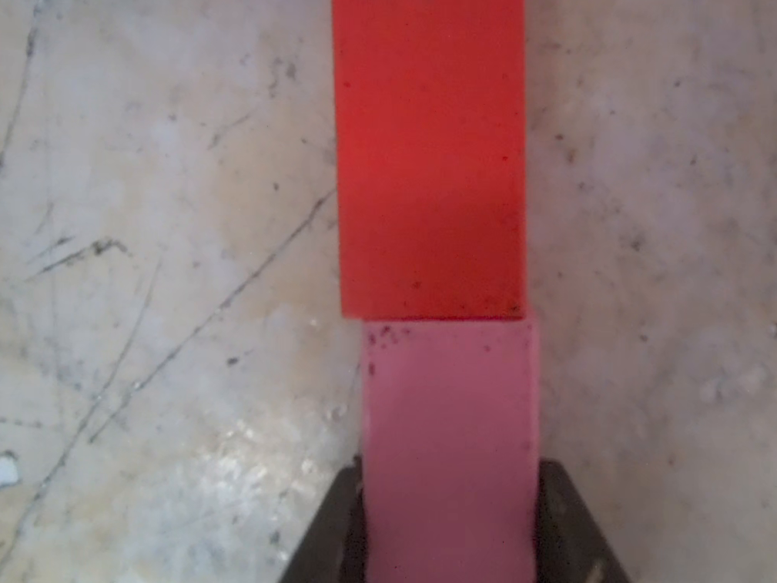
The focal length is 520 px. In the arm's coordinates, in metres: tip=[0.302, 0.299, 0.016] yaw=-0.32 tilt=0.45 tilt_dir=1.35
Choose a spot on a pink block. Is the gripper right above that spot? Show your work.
Pink block: at (449, 479)
Where the gripper would land: (445, 511)
Error right in the image ≈ 0.001 m
Error up in the image ≈ 0.012 m
Image right, in the arm's axes = (cos(yaw), sin(yaw)) = (cos(-0.32), sin(-0.32)) = (0.949, -0.315)
Image up, in the arm's axes = (-sin(yaw), cos(yaw)) = (0.315, 0.949)
Move = error right × image right + error up × image up = 0.001 × (0.949, -0.315) + 0.012 × (0.315, 0.949) = (0.005, 0.011) m
Goal = tip + move = (0.302, 0.299) + (0.005, 0.011) = (0.307, 0.310) m
Length of the move = √(0.005² + 0.011²) = 0.012 m
Lined up (within 0.02 m)? 0.012 < 0.02, so yes
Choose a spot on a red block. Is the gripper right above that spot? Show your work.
Red block: at (428, 102)
Where the gripper would land: (445, 511)
Error right in the image ≈ -0.002 m
Error up in the image ≈ 0.068 m
Image right, in the arm's axes = (cos(yaw), sin(yaw)) = (cos(-0.32), sin(-0.32)) = (0.949, -0.315)
Image up, in the arm's axes = (-sin(yaw), cos(yaw)) = (0.315, 0.949)
Move = error right × image right + error up × image up = -0.002 × (0.949, -0.315) + 0.068 × (0.315, 0.949) = (0.020, 0.065) m
Goal = tip + move = (0.302, 0.299) + (0.020, 0.065) = (0.322, 0.364) m
Length of the move = √(0.020² + 0.065²) = 0.068 m
Lined up (within 0.02 m)? 0.068 ≥ 0.02, so no
